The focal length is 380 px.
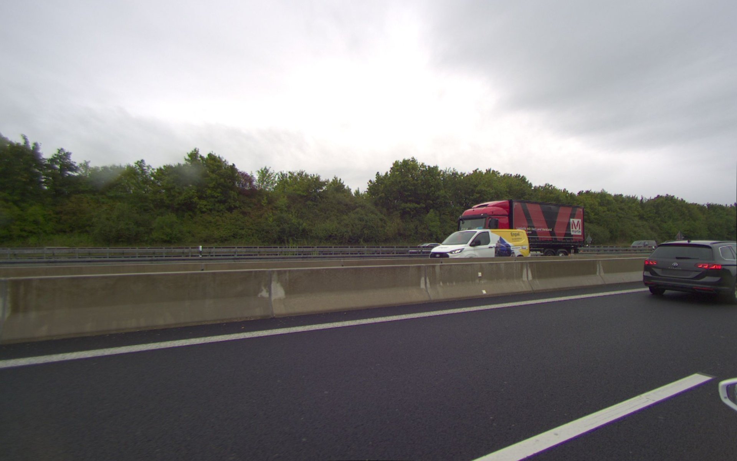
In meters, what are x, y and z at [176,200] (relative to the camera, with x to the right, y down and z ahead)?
(-23.41, -3.79, 45.45)

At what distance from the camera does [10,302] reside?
498cm

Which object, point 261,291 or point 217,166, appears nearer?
point 261,291

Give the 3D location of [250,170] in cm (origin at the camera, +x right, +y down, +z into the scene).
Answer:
(-1734, -859, 5397)

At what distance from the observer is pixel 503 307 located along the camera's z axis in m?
7.68

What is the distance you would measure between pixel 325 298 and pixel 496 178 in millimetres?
68411

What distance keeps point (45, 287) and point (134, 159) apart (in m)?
47.8

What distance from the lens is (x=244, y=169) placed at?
51.9 m

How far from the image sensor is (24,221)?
38.8 meters

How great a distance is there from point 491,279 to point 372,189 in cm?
5090

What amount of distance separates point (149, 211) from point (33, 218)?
10.5 metres

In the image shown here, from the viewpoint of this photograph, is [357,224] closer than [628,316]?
No

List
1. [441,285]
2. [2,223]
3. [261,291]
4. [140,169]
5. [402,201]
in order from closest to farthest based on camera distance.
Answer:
[261,291] < [441,285] < [2,223] < [140,169] < [402,201]

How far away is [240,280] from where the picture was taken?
6477 millimetres

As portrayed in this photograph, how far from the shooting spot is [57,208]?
134 ft

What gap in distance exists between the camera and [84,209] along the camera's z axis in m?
42.6

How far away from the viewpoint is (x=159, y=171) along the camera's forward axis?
4724cm

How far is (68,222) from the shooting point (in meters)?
41.3

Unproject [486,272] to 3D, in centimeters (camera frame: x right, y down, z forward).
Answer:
(291, 95, 954)

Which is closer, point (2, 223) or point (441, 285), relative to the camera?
point (441, 285)

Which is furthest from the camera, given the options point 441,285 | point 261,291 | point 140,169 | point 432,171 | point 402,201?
point 432,171

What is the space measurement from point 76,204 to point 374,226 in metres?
34.5

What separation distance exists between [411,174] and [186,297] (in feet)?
194
